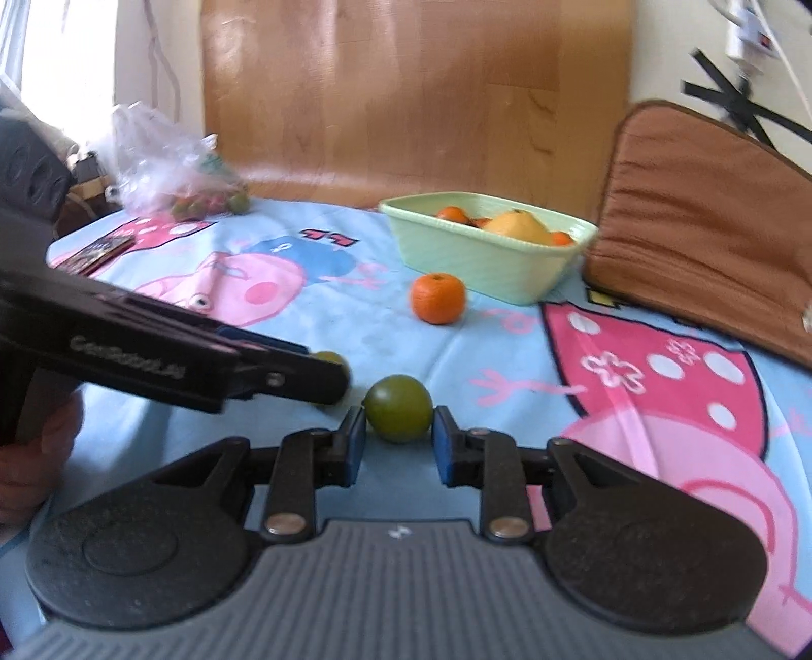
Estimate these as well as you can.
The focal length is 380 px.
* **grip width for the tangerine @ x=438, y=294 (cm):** 3.7
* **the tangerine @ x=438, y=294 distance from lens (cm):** 24.2
